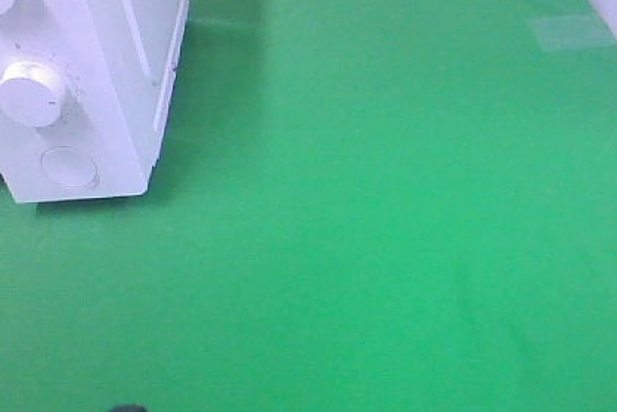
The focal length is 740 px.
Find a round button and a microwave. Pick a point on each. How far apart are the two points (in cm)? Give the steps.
Round button: at (71, 167), depth ≈ 48.9 cm
Microwave: at (37, 49), depth ≈ 42.7 cm
Difference across the image ≈ 5.9 cm
Depth difference = 48.9 - 42.7 = 6.2 cm
Distance = √(difference across the image² + depth difference²) = √(5.9² + 6.2²) = 8.6 cm
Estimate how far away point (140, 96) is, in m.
0.506
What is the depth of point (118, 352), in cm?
44.1
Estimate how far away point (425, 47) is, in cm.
66.3
